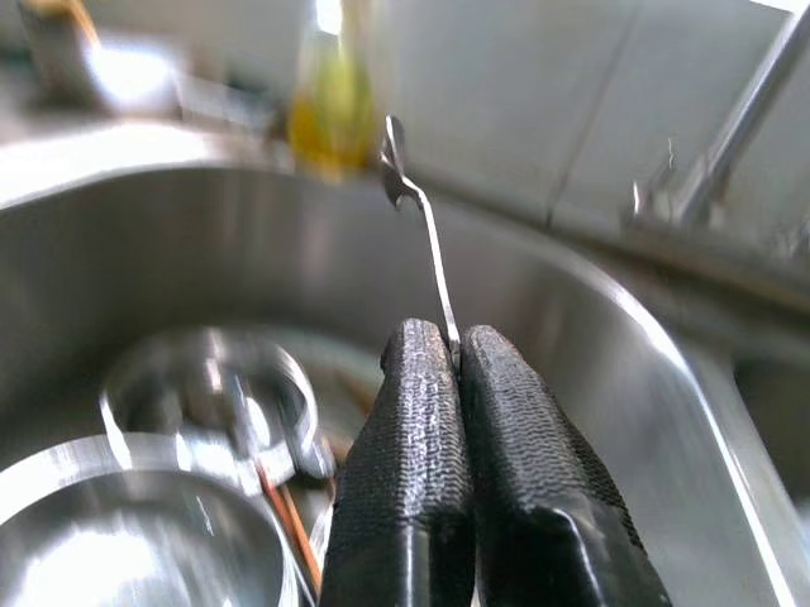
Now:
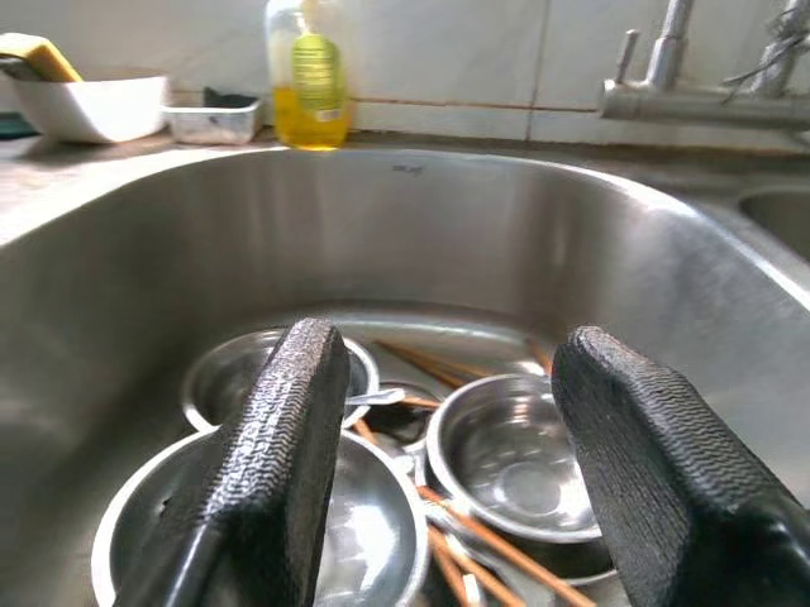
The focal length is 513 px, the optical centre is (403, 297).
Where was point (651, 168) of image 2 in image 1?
[660, 287]
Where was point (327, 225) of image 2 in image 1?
[315, 250]
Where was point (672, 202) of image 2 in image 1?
[667, 345]
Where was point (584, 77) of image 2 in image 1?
[620, 175]
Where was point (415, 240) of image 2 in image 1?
[401, 290]
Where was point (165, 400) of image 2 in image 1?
[91, 393]
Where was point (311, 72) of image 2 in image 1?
[336, 97]
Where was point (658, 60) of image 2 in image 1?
[695, 194]
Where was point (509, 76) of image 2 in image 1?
[544, 150]
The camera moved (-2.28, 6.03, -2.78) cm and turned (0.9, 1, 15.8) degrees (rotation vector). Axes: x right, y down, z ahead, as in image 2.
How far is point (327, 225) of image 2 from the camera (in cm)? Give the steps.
In image 1: (315, 250)
Lens distortion: small
Corrected for the turn = (315, 250) rotated by (-0.9, -1, -15.8) degrees = (298, 285)
Disparity in y = 285 - 225 = 60 px
Pixels from centre = 285 - 297 = -12 px
Depth = (focal length × move down - pixels from centre × move ahead) / disparity = (513 × 6.03 - (-12) × (-2.78)) / 60 = (3093.39 - 33.36) / 60 = 3060.03 / 60 = 51.0 cm
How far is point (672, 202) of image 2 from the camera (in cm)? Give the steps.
In image 1: (667, 345)
Lens distortion: small
Corrected for the turn = (667, 345) rotated by (-0.9, -1, -15.8) degrees = (660, 281)
Disparity in y = 281 - 202 = 79 px
Pixels from centre = 281 - 297 = -16 px
Depth = (focal length × move down - pixels from centre × move ahead) / disparity = (513 × 6.03 - (-16) × (-2.78)) / 79 = (3093.39 - 44.48) / 79 = 3048.91 / 79 = 38.6 cm
